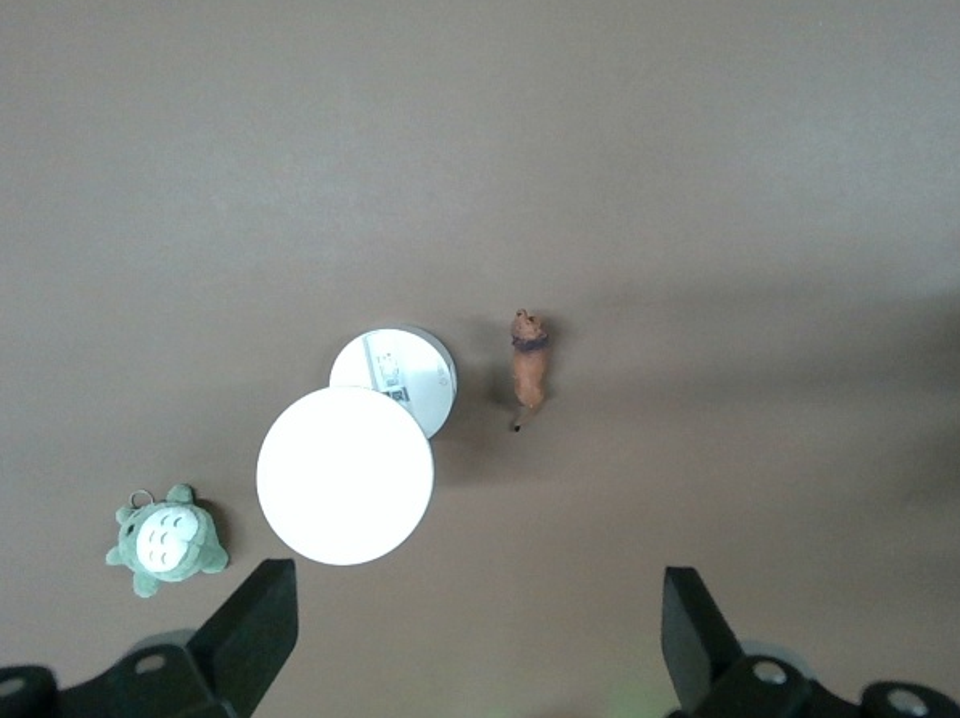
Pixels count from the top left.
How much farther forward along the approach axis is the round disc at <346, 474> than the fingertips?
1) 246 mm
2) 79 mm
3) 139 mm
1
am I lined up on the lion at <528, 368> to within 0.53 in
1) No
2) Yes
1
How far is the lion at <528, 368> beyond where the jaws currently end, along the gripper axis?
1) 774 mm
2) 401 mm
2
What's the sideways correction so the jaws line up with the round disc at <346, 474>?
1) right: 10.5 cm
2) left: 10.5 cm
2
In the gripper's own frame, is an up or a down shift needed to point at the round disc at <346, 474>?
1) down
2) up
1
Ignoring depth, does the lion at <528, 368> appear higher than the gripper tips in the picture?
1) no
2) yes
2
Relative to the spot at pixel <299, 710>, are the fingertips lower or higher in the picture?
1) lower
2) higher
2
